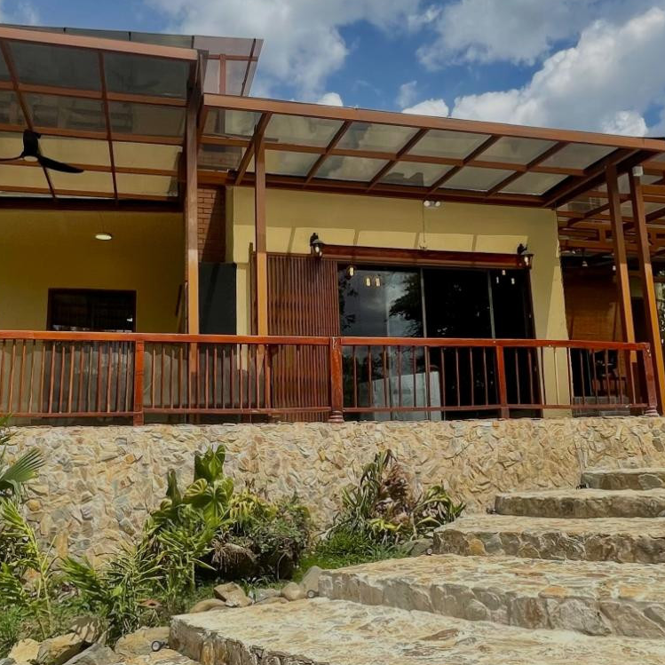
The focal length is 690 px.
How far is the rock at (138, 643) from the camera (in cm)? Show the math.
Opposite edges: (114, 651), (170, 629)
Actual size ≈ 36.3 cm
Size in the image = √((170 - 114)² + (651 - 629)²) = 60 px
Distance = focal length · actual size / size in the image = 690 · 36.3 / 60 = 417.4 cm
